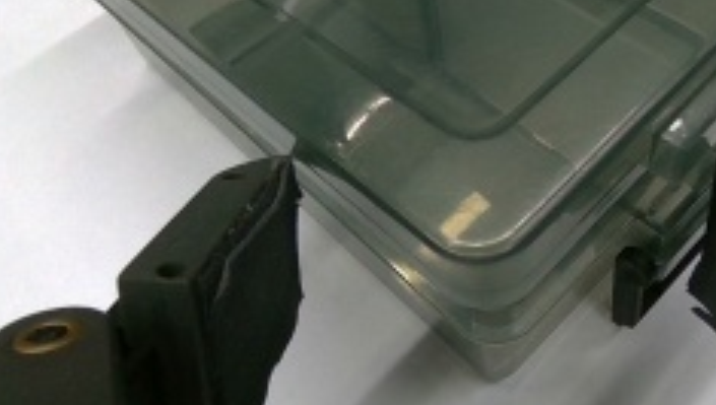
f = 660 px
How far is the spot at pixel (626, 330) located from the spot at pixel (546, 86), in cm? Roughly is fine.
around 6 cm
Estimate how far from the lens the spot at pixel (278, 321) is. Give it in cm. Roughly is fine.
around 9 cm
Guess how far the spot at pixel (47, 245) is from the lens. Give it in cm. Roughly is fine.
around 16 cm
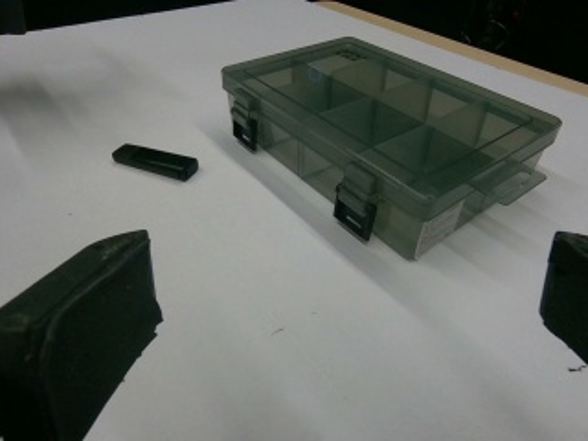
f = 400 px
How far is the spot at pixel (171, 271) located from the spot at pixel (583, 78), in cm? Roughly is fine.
around 175 cm
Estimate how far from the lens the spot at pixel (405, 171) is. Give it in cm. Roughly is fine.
around 20 cm
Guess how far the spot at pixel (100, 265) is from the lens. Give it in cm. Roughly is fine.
around 7 cm
